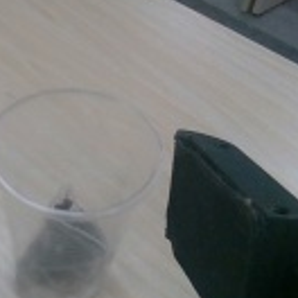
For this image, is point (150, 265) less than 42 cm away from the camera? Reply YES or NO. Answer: YES
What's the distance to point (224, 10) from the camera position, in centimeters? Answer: 172.6 cm
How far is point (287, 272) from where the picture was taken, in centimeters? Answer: 8.0 cm
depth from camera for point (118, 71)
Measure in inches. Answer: 15.3 in
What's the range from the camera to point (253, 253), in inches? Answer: 3.1 in
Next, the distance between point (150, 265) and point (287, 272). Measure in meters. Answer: 0.203 m
